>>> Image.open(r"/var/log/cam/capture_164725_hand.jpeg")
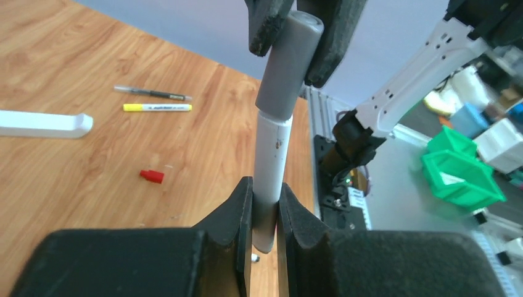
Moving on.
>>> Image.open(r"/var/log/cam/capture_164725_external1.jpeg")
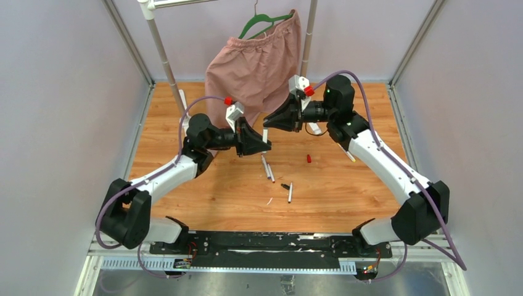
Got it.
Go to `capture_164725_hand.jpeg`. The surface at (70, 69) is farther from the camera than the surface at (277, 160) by 0.37 metres.
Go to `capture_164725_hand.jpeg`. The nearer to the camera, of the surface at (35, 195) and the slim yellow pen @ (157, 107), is the surface at (35, 195).
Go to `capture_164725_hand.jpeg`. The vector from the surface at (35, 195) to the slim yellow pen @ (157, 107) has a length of 0.23 metres.
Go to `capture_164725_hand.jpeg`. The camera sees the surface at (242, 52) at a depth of 0.73 metres.
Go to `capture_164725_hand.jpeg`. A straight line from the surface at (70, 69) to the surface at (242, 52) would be 0.40 metres long.
